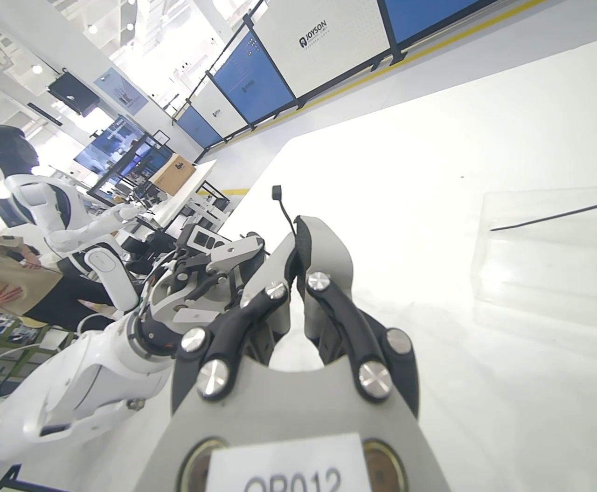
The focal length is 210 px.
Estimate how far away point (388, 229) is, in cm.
29.3
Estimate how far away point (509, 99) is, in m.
0.30
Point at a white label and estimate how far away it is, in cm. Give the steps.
Location: (330, 463)
Endpoints: (210, 462), (364, 462)
Span in pixels = 364 - 210 = 154 px
Real span ≈ 3.3 cm
Depth = focal length * real span / span in pixels = 210 * 3.3 / 154 = 4.5 cm
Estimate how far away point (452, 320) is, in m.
0.20
